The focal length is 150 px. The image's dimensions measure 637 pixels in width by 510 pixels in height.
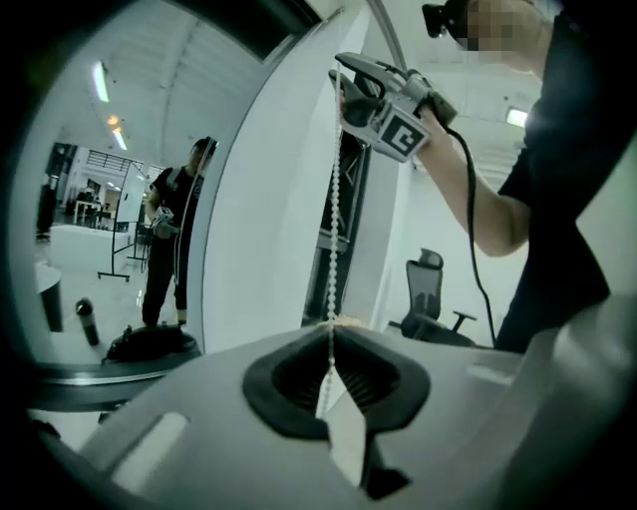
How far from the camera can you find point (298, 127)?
20.8 centimetres

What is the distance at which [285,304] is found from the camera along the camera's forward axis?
0.761ft

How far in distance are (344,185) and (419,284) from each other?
3.113 feet

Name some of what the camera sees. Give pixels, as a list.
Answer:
- chain (335, 239)

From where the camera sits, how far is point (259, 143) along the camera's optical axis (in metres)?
0.268

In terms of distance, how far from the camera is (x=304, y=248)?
24.2cm

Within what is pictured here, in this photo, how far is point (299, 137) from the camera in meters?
0.202

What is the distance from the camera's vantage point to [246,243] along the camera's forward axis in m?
0.248

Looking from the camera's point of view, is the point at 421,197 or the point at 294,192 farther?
the point at 421,197

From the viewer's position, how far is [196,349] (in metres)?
0.444

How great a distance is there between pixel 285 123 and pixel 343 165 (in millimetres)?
874

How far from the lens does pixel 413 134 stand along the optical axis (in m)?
0.136

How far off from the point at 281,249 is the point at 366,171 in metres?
0.993

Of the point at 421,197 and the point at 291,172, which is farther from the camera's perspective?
the point at 421,197

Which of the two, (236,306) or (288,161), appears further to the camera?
(236,306)

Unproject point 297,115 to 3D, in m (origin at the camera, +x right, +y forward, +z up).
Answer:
(-0.041, 0.214, 0.256)

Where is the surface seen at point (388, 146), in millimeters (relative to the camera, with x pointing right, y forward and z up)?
(98, 173, 155)

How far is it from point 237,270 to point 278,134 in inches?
10.62
